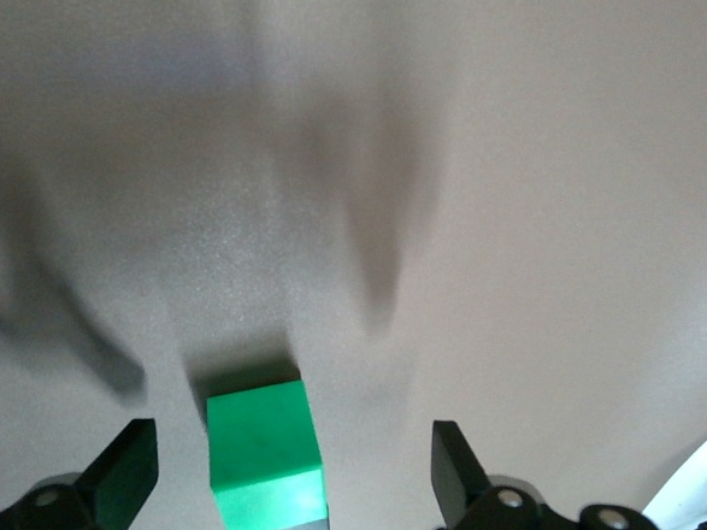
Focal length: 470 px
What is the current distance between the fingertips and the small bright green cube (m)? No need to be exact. 0.03 m
